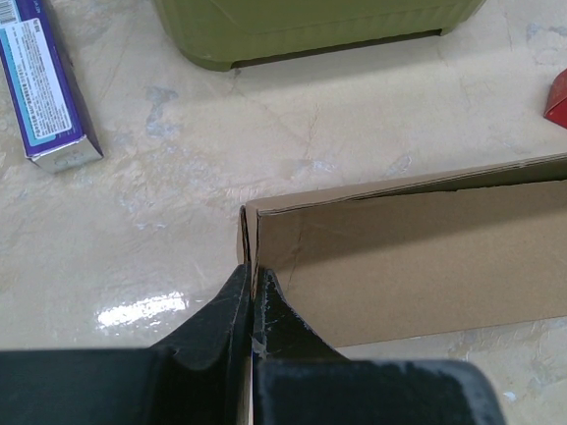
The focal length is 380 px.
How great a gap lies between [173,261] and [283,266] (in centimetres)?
18.5

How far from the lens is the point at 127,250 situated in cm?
32.6

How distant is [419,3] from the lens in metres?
0.347

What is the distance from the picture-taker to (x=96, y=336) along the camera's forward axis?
0.304 meters

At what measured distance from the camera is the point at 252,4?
297mm

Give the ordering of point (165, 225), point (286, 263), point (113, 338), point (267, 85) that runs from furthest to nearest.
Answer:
point (267, 85), point (165, 225), point (113, 338), point (286, 263)

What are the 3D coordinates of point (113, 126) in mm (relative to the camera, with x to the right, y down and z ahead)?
(-161, -82, 358)

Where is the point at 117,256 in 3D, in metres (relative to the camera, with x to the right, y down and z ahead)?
(-0.142, 0.038, 0.324)

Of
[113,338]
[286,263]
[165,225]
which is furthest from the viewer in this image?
[165,225]

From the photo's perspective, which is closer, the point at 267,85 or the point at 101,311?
the point at 101,311

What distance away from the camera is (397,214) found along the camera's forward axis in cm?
17.8

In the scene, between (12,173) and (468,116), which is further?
(468,116)

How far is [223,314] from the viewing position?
0.095 meters

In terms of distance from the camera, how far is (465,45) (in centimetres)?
42.3

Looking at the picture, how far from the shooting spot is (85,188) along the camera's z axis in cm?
33.8

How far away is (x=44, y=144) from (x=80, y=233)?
0.078 meters

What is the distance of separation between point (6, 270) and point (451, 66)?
0.472m

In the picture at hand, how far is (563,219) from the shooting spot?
173 millimetres

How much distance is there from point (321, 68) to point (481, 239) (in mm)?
282

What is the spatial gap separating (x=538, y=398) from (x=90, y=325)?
0.376m

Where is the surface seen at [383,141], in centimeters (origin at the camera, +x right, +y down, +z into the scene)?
(9.9, -7.0, 37.9)

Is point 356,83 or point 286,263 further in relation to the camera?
point 356,83

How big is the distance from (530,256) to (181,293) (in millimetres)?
251
